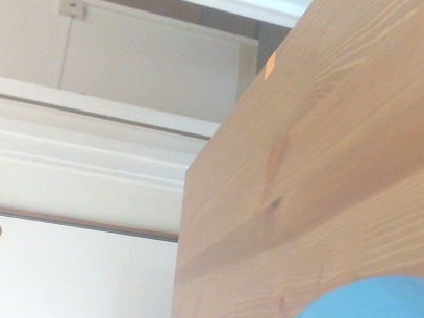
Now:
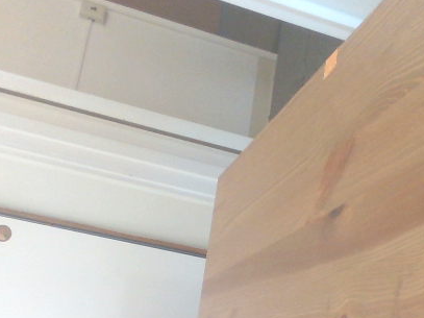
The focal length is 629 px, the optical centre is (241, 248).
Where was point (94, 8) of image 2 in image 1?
[73, 5]
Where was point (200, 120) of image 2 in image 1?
[184, 109]
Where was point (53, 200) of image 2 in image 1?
[41, 196]
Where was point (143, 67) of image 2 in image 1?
[125, 59]
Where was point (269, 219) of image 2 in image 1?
[226, 211]
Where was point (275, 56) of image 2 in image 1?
[256, 43]
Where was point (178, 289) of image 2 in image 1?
[169, 278]
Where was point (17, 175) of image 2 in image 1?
[4, 173]
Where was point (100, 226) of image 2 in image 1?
[89, 220]
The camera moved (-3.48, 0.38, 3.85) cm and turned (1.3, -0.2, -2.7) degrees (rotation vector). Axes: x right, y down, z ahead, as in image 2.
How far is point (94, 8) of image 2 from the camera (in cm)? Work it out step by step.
In image 1: (73, 5)
Lens distortion: small
Without the rotation = (73, 5) rotated by (-1.3, 0.2, 2.7) degrees = (88, 14)
Shift in x = 88 - 94 = -6 px, too small to triangulate
Depth by eye ≈ 303.3 cm
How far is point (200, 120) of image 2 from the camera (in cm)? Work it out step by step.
In image 1: (184, 109)
Lens distortion: small
Without the rotation = (184, 109) rotated by (-1.3, 0.2, 2.7) degrees = (193, 121)
Shift in x = 193 - 200 = -7 px, too small to triangulate
Depth by eye ≈ 309.5 cm
